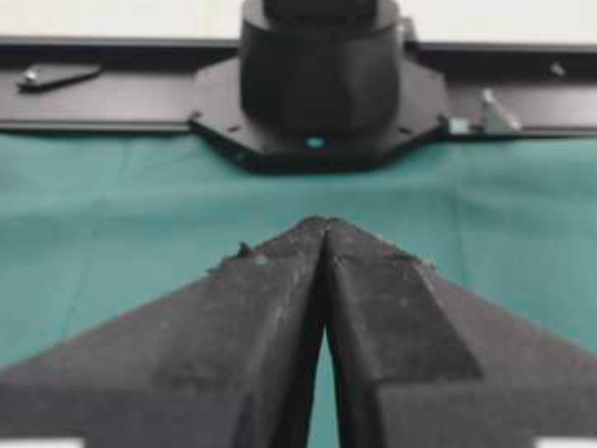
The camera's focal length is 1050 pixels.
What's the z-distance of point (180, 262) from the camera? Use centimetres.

Roughly 58.1 centimetres from the viewpoint.

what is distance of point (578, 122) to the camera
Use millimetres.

The camera is 736 millimetres from point (578, 122).

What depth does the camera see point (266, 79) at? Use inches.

I'd say 26.3 inches.

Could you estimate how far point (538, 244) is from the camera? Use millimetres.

I'd say 606 millimetres.

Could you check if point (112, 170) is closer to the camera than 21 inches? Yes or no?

No

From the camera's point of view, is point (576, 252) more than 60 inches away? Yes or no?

No

